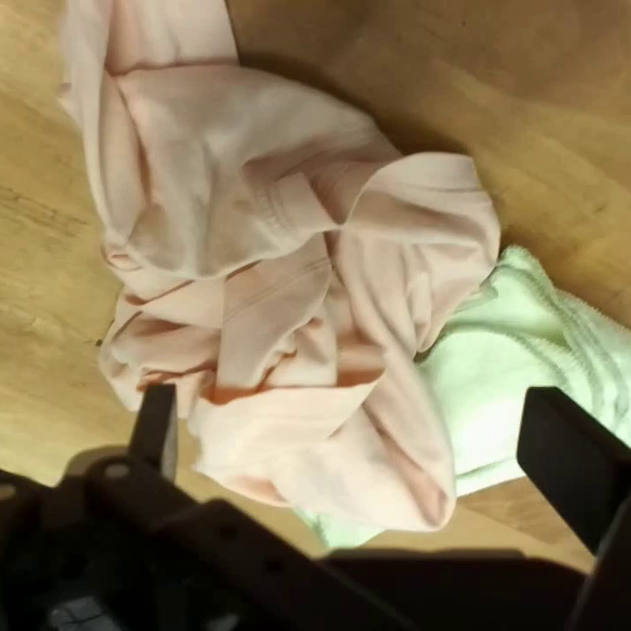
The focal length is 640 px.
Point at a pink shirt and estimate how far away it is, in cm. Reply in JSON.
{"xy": [270, 219], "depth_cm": 26.4}
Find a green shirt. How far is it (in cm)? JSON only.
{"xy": [507, 378], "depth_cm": 32.8}
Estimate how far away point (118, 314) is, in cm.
34.8
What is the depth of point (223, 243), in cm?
27.2
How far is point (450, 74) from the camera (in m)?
0.276
